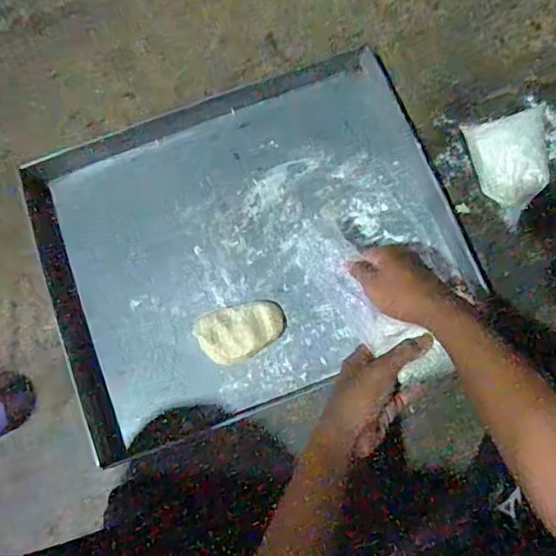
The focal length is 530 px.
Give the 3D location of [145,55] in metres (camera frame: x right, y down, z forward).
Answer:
(-0.193, -0.325, 0.778)

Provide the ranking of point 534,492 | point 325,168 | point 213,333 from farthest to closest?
point 325,168 > point 213,333 > point 534,492

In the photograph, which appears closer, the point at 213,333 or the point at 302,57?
the point at 213,333

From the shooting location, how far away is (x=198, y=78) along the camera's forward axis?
2.537 ft

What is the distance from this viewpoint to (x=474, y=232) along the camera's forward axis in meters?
0.69

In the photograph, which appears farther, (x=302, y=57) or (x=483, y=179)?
(x=302, y=57)

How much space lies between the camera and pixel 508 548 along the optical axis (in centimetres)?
35.7

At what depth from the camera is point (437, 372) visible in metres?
0.47

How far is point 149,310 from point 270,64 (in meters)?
0.39

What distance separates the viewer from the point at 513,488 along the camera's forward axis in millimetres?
377

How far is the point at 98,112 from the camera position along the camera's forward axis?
2.519 feet

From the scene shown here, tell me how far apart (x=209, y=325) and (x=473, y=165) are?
0.40 metres

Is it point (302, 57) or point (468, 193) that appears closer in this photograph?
point (468, 193)

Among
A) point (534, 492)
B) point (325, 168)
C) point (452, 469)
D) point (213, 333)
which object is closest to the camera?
point (534, 492)

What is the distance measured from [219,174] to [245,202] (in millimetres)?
54

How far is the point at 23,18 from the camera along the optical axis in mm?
768

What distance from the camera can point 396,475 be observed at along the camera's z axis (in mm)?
424

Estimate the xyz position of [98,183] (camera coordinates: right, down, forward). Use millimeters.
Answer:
(-240, -127, 714)

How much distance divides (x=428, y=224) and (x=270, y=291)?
21.7cm

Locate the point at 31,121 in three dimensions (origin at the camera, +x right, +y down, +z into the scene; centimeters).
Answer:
(-35.1, -22.2, 75.9)

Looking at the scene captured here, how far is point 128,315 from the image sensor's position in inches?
26.76

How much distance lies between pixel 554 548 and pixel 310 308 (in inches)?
15.10

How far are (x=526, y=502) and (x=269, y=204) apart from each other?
464mm
